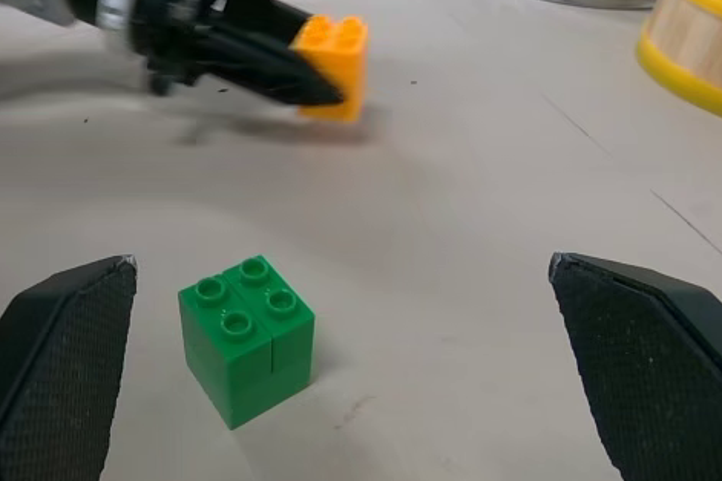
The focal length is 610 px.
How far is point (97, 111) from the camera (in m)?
0.318
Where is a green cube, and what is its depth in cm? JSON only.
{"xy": [249, 328], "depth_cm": 16.9}
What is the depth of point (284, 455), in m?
0.180
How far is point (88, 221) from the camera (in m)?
0.253
